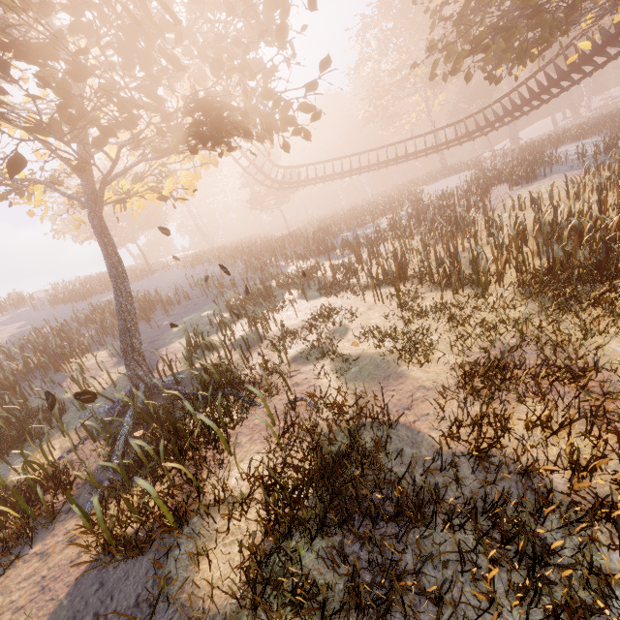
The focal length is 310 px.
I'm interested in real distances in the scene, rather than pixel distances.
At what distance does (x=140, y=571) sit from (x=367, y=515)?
3342mm

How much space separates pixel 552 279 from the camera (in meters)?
8.29

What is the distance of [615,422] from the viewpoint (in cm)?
424

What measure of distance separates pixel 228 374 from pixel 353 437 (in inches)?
170

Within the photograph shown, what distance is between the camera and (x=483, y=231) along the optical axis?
1459cm

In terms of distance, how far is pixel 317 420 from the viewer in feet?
20.4

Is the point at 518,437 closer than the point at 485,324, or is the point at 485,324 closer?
the point at 518,437

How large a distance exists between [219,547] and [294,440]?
6.21ft

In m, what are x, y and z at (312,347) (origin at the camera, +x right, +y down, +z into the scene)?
(0.07, 1.12, 9.34)

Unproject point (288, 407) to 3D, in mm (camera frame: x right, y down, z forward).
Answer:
(-454, 2028, 6457)

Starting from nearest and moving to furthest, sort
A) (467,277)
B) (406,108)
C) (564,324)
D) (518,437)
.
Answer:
(518,437) → (564,324) → (467,277) → (406,108)

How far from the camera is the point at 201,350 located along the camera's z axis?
1159 centimetres

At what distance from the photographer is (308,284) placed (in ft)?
48.3

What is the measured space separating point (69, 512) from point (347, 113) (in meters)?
90.8

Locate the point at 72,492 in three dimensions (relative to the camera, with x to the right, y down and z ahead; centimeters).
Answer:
(-496, 381, 646)

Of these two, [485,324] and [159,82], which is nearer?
[159,82]

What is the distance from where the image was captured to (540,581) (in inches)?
117

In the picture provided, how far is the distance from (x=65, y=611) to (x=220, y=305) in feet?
41.6

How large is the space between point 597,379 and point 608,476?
6.57 feet

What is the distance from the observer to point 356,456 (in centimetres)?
507

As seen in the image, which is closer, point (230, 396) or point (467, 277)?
point (230, 396)

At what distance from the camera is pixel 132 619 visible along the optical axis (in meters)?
3.86

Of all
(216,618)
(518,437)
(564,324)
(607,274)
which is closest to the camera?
(216,618)
